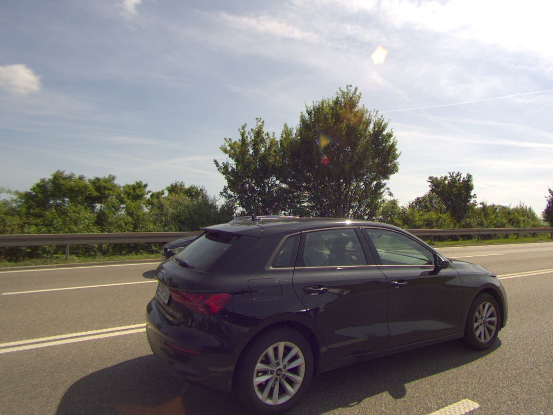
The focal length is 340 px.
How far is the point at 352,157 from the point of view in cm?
1816

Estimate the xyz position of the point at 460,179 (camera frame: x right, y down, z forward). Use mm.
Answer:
(13257, -1961, 23888)

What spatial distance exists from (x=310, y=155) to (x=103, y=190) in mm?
9197

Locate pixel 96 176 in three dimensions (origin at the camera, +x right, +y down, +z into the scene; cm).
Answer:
(-737, -123, 1438)

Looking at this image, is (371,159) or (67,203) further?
(371,159)

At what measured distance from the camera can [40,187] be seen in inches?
526

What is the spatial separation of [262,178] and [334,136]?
438cm

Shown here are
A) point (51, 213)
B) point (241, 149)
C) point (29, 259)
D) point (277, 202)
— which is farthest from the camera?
point (277, 202)

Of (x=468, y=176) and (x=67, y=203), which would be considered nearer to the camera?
(x=67, y=203)

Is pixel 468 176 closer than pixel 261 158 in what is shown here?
No

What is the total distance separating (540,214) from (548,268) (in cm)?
2648

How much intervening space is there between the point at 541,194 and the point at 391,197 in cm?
1857

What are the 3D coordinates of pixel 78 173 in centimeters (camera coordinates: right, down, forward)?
(-787, -129, 1402)

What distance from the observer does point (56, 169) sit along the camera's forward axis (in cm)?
1373

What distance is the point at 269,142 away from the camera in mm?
15963

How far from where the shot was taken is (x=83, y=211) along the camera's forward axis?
13436 millimetres

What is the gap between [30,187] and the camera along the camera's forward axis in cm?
1288

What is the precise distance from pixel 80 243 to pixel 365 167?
1371cm

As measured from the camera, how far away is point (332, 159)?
58.5 ft

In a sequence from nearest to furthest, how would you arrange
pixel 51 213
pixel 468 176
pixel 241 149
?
1. pixel 51 213
2. pixel 241 149
3. pixel 468 176

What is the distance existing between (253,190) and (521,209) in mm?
23655

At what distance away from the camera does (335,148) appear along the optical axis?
17.9 metres

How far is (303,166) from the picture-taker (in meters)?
17.6
